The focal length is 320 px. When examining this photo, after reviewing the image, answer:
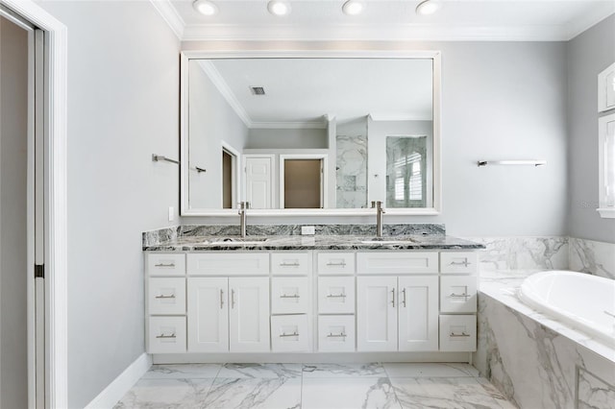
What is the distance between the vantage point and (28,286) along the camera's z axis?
1340 mm

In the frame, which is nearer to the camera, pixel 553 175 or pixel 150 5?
pixel 150 5

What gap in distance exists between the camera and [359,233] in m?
2.62

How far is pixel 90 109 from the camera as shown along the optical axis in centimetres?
156

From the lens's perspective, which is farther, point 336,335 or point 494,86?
point 494,86

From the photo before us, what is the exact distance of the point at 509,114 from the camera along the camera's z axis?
258 cm

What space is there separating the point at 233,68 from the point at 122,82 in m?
1.01

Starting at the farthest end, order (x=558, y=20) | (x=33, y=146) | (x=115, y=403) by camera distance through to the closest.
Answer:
(x=558, y=20) → (x=115, y=403) → (x=33, y=146)

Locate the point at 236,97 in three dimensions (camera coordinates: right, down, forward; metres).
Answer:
(-0.58, -0.88, 2.64)

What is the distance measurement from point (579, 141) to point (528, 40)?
35.3 inches

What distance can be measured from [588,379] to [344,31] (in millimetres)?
2573

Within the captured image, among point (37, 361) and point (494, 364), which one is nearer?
point (37, 361)

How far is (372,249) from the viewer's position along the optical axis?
6.89ft

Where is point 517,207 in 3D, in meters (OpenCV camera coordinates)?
(1.70, 0.03, 2.60)

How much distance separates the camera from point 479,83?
259 centimetres

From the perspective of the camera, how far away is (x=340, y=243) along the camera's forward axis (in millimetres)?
2176

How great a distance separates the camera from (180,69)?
2590 mm

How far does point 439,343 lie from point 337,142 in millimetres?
1608

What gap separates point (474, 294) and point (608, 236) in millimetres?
1121

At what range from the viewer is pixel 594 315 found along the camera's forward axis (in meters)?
1.98

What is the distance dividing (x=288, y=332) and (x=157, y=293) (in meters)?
0.89

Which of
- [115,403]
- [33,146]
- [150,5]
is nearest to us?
[33,146]

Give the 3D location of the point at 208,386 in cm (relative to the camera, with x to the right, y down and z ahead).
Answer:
(-59, 109, 192)
